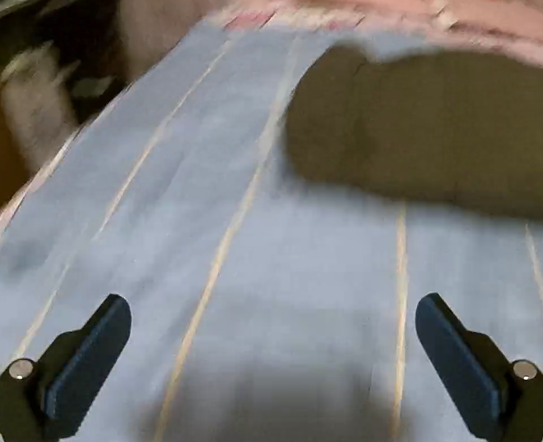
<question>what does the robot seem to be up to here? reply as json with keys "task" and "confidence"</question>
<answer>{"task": "handling or folding a piece of cloth on a bed", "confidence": "low"}</answer>
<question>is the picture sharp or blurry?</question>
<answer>it's pretty blurry, though the gripper tips at the bottom are clearer.</answer>
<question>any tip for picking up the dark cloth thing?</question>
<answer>pinch it gently by an edge and lift slowly so it doesn't bunch up or drag the cover underneath.</answer>
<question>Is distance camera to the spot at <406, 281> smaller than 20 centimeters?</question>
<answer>no</answer>
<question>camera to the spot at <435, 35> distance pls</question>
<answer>81.9 centimeters</answer>
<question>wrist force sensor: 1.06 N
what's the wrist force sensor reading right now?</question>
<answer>1.06 N</answer>
